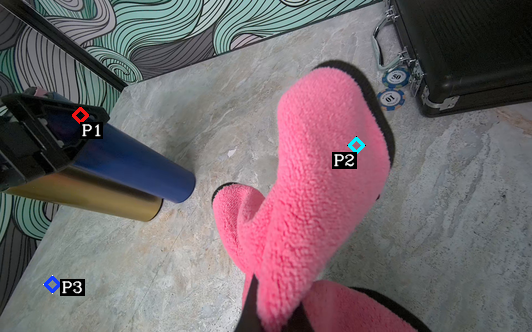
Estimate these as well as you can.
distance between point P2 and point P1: 11.1 in.
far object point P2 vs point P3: Point P3.
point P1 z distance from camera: 8.1 in.
